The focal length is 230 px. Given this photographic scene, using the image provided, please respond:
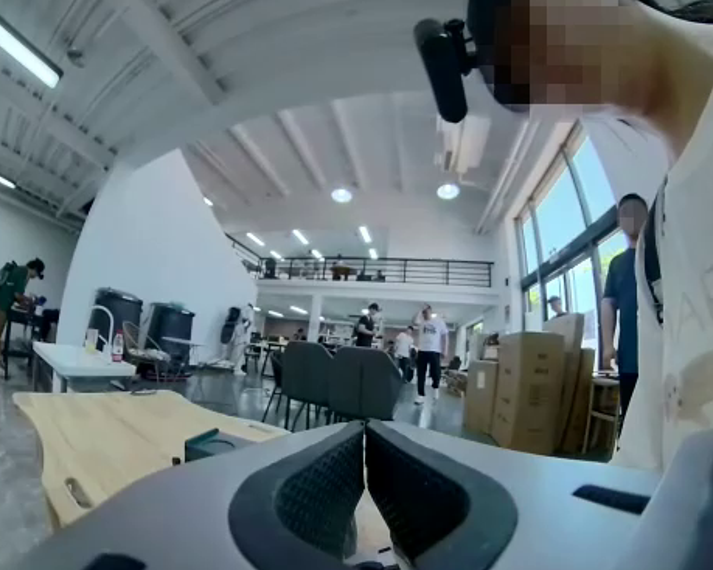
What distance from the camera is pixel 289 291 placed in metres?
7.372

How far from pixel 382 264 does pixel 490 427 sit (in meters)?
5.687

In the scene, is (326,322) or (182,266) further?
(326,322)

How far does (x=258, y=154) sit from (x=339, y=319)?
18.307 feet

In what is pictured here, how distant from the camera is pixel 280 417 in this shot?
2.126 metres

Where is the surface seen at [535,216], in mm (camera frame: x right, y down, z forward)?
(4221, -1694, 4730)

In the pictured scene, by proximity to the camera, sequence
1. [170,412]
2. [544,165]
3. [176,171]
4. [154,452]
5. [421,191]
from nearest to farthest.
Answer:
[154,452] < [170,412] < [176,171] < [544,165] < [421,191]

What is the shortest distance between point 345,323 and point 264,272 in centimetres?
326.3

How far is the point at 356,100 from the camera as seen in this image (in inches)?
180.74

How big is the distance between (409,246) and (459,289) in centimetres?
199.8

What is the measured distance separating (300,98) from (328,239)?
6558 mm

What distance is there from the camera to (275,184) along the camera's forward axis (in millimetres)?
7252

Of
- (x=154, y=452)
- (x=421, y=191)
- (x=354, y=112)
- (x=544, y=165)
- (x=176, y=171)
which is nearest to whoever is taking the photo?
(x=154, y=452)

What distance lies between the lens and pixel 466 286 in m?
6.543

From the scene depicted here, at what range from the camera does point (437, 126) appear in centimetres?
447.1

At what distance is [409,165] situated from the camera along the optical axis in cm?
623.4

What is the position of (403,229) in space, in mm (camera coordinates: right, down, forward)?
(1466, -1777, 7265)

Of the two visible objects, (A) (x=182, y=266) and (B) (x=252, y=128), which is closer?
(A) (x=182, y=266)

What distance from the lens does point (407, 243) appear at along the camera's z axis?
23.529 feet

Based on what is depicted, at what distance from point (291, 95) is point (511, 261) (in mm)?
6167

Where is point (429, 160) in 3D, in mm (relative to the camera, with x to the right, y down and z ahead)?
(1985, -3429, 5941)

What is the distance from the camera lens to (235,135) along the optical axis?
5.413 metres

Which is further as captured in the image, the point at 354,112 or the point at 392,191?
the point at 392,191
